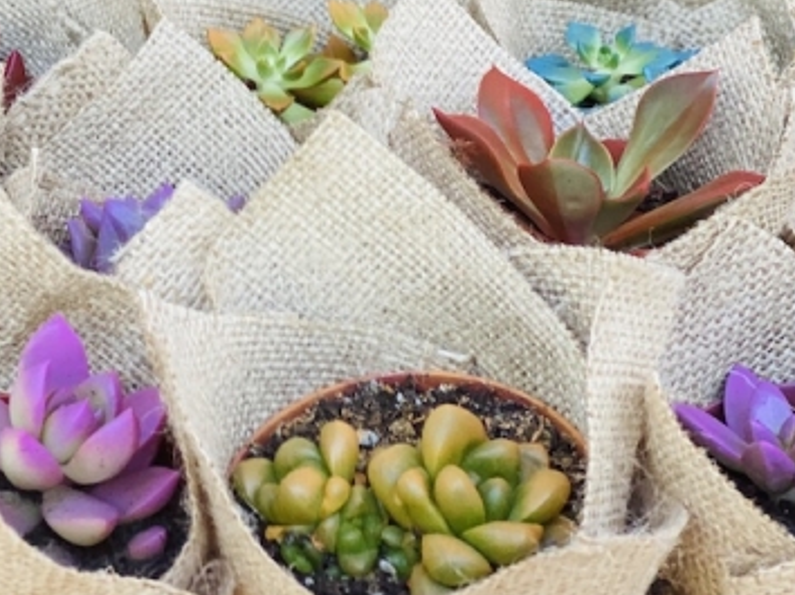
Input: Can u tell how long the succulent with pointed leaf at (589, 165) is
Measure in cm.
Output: 7.0 centimetres
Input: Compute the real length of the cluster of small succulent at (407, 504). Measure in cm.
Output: 6.8 centimetres
